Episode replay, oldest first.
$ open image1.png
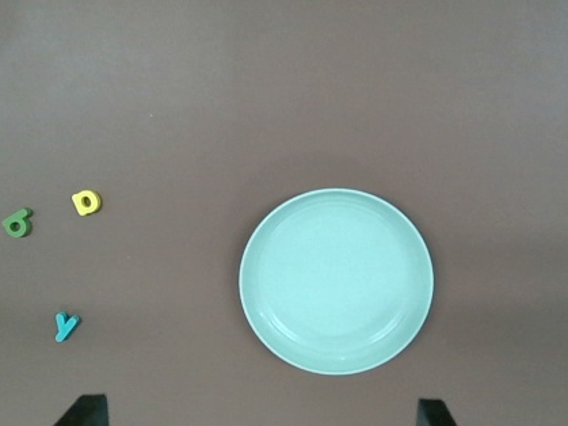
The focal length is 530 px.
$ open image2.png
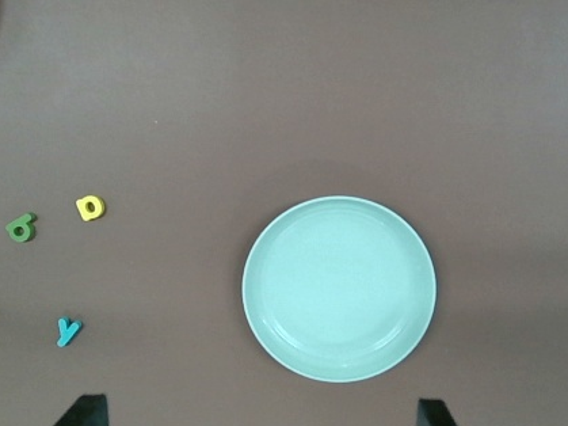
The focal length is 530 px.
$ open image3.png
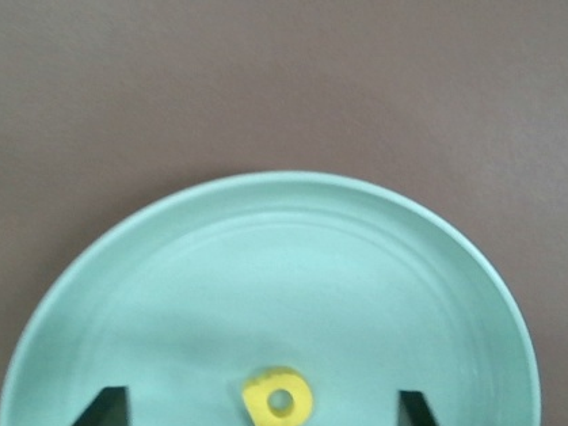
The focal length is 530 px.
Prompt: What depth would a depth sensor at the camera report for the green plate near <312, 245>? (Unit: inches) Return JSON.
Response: {"result_in": 7.8}

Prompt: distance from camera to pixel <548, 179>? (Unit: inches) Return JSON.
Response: {"result_in": 8.5}

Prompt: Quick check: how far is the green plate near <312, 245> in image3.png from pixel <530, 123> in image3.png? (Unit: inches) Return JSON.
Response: {"result_in": 4.1}

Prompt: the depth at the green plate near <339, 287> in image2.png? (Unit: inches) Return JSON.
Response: {"result_in": 22.0}

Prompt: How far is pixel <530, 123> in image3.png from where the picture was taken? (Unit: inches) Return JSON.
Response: {"result_in": 8.3}

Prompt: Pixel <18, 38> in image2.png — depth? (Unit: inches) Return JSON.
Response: {"result_in": 21.6}

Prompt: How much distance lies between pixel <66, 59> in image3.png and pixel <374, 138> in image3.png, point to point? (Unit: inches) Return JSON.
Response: {"result_in": 4.6}

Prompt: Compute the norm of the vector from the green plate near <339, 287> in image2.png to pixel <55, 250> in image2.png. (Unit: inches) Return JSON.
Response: {"result_in": 12.3}

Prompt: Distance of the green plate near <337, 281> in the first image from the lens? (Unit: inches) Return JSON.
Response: {"result_in": 22.0}

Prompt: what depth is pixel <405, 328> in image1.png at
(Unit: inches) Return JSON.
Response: {"result_in": 21.6}

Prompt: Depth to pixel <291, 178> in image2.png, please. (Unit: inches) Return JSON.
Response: {"result_in": 21.6}

